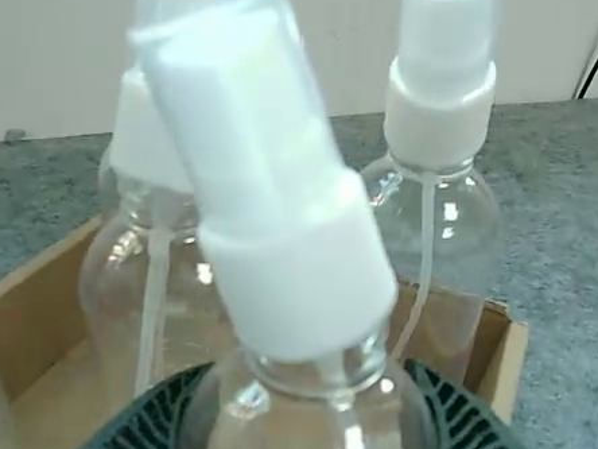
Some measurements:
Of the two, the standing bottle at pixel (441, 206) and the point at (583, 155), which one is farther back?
the point at (583, 155)
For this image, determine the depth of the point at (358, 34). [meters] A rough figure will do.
0.39 m
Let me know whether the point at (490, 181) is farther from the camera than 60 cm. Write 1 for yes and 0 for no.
0
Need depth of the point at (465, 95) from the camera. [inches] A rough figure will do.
5 in
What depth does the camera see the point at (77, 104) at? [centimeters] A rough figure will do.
36 cm
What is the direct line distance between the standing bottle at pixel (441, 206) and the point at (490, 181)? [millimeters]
218 mm
